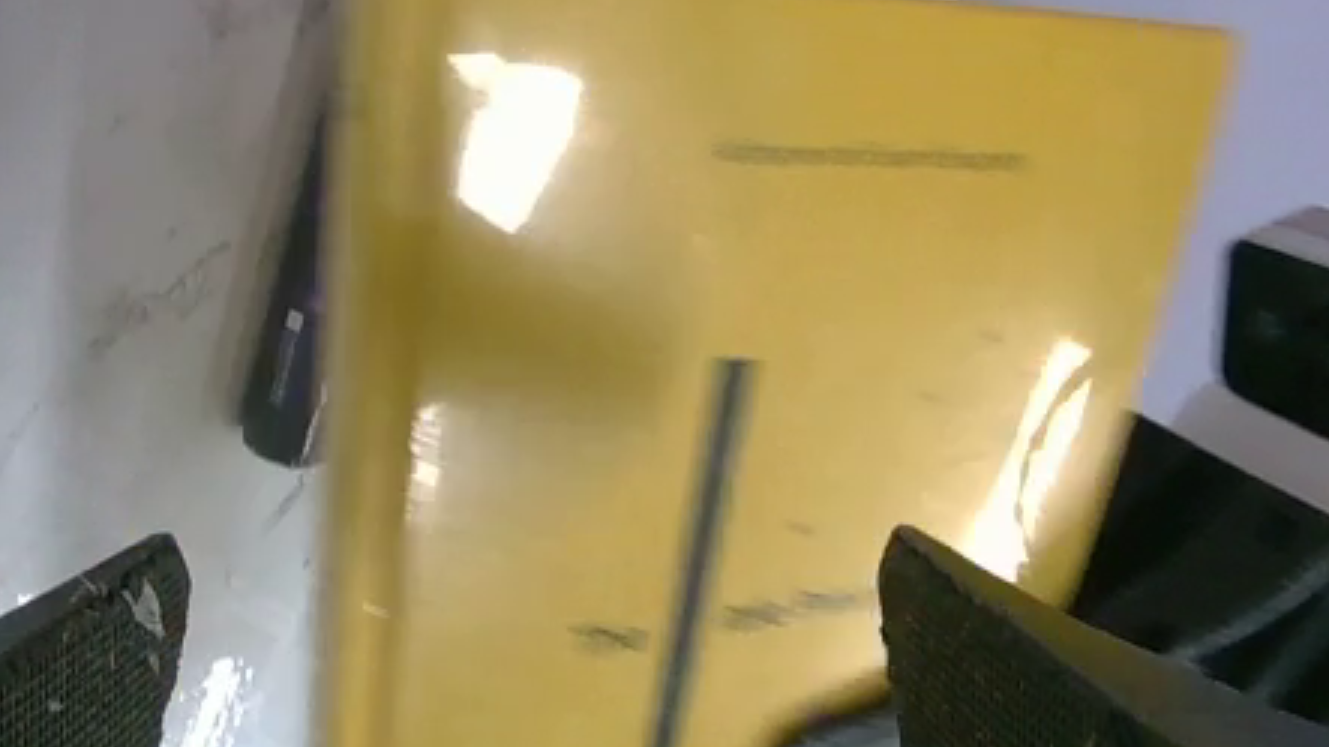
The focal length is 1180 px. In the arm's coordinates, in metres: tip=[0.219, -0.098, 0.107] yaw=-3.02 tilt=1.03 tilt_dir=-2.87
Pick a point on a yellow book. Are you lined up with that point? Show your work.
Yellow book: at (730, 274)
Spot straight below the gripper: (381, 463)
Error right in the image ≈ 0.048 m
Error up in the image ≈ 0.011 m
Image right, in the arm's axes = (cos(yaw), sin(yaw)) = (cos(-3.02), sin(-3.02)) = (-0.993, -0.121)
Image up, in the arm's axes = (-sin(yaw), cos(yaw)) = (0.121, -0.993)
Move = error right × image right + error up × image up = 0.048 × (-0.993, -0.121) + 0.011 × (0.121, -0.993) = (-0.046, -0.017) m
New position = tip + move = (0.219, -0.098) + (-0.046, -0.017) = (0.173, -0.115) m
Length of the move = √((-0.046)² + (-0.017)²) = 0.049 m
Lined up (within 0.02 m)? 0.049 ≥ 0.02, so no
